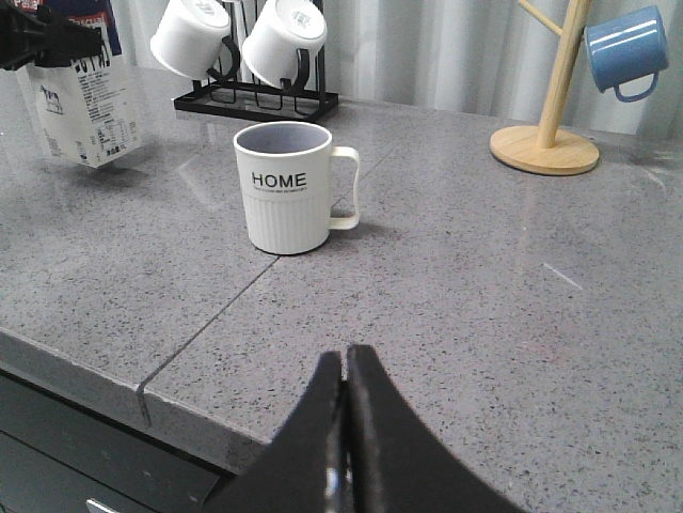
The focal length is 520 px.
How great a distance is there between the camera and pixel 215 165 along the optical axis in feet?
2.082

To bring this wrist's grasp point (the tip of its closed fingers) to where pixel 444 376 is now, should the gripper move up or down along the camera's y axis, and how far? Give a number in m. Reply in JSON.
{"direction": "down", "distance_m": 0.054}

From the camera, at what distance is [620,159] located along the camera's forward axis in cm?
64.6

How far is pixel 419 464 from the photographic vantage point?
0.070 m

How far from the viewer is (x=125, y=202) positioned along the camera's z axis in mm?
552

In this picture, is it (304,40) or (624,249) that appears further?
(304,40)

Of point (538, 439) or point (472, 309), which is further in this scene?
point (472, 309)

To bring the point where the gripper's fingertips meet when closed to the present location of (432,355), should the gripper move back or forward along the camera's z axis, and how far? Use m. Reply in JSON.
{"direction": "forward", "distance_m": 0.243}

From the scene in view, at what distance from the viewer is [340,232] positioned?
1.638ft

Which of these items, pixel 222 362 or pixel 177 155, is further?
pixel 177 155

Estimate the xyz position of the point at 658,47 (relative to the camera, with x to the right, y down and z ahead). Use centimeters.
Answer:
(31.7, -19.4, 52.4)

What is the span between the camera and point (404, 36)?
32.32 inches

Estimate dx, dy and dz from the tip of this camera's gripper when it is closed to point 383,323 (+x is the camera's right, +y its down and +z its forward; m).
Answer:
(0.031, 0.026, 0.272)

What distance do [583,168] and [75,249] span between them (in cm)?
54.1

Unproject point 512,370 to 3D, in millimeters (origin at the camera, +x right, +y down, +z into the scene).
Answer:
(115, 83, 348)

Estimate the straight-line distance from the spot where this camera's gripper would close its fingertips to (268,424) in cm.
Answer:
21.2

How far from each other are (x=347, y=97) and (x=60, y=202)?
0.481m

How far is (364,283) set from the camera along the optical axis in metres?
0.429

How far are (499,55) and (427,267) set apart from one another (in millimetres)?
482

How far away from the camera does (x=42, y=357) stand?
1.213 ft

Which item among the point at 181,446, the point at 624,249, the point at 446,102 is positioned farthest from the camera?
the point at 446,102

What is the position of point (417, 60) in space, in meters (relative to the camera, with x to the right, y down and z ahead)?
(0.126, -0.290, 0.835)

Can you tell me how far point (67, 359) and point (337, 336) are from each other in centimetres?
18.4

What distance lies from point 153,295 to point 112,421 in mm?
96

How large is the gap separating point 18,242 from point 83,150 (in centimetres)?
13.7

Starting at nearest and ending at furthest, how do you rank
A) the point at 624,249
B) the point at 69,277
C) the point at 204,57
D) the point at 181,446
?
the point at 181,446 < the point at 69,277 < the point at 624,249 < the point at 204,57

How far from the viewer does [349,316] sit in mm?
394
